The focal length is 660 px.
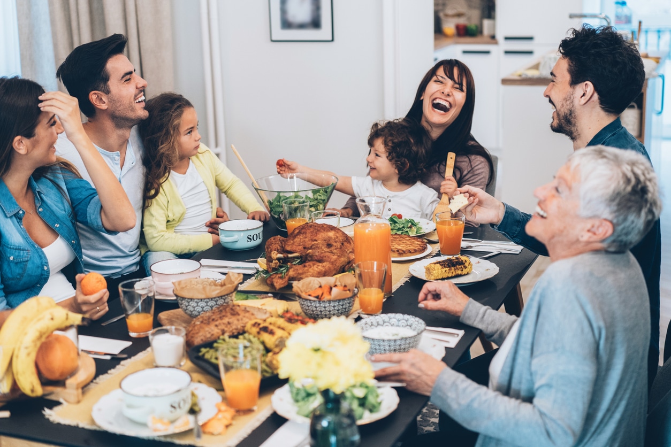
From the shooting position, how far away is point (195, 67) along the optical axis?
161 inches

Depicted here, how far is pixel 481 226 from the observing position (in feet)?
8.07

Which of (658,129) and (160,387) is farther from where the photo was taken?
(658,129)

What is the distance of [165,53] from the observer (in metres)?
3.53

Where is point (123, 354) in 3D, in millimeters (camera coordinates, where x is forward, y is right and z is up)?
(1452, -464, -286)

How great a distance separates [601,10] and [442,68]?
567 centimetres

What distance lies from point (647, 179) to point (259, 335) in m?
0.79

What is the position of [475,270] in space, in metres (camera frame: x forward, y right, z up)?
(1.93, 0.41, -0.14)

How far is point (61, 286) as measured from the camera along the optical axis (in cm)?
203

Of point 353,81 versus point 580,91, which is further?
point 353,81

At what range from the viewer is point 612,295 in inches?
45.7

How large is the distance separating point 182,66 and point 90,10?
74 centimetres

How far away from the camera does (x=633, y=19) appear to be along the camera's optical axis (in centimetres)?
754

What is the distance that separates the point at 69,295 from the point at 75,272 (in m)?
0.15

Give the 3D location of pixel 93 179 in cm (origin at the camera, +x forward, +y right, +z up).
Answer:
(212, -77, 14)

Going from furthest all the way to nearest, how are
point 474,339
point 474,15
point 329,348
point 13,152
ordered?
1. point 474,15
2. point 13,152
3. point 474,339
4. point 329,348

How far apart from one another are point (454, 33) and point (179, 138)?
531 centimetres

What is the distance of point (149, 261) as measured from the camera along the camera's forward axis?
2547 mm

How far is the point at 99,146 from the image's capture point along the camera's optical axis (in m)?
2.54

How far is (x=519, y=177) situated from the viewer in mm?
5074

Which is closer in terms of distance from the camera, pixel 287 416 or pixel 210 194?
pixel 287 416

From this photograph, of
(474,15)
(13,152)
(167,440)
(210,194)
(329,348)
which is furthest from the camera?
(474,15)

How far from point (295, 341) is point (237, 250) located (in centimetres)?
129
